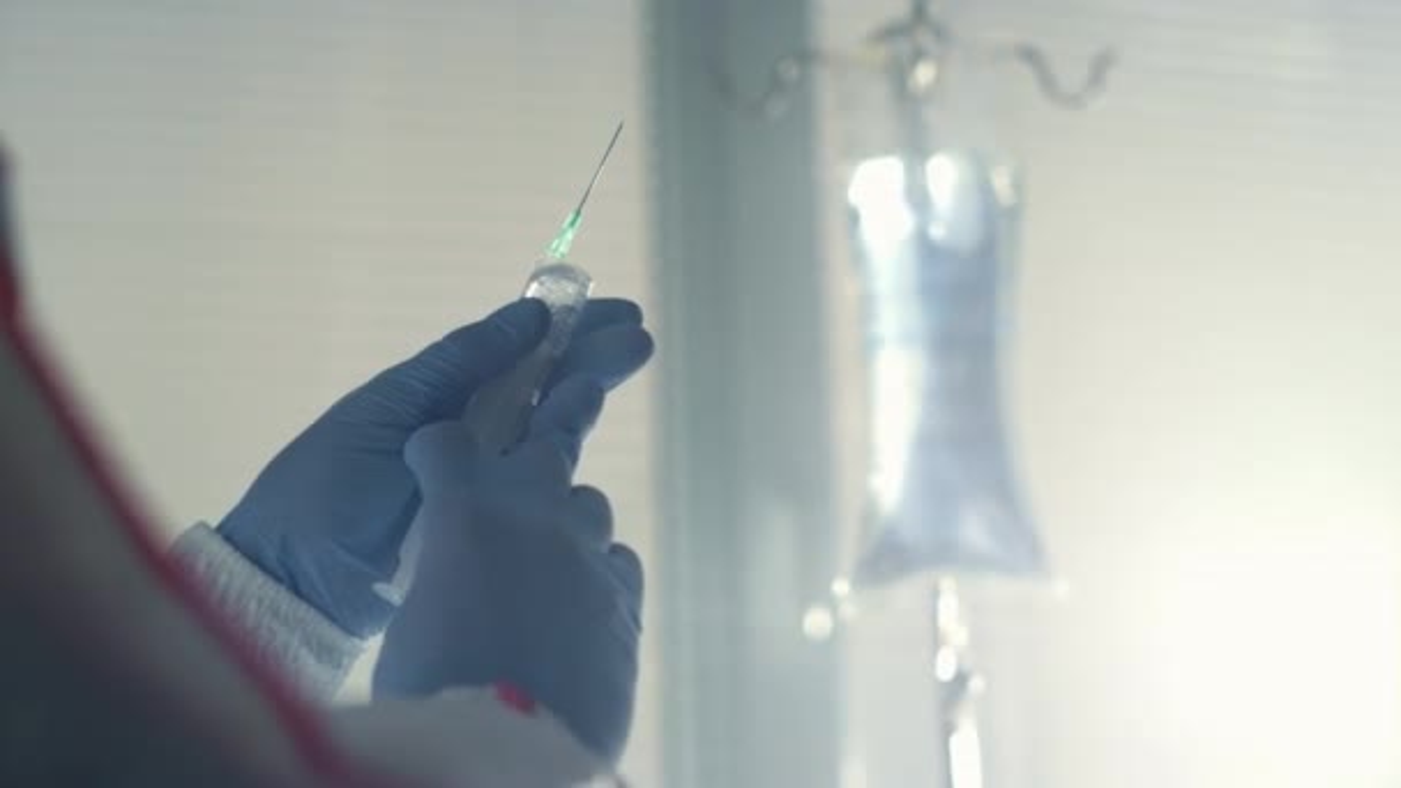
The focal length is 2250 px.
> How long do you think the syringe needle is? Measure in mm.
54
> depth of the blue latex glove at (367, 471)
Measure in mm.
769
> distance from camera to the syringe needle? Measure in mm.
761
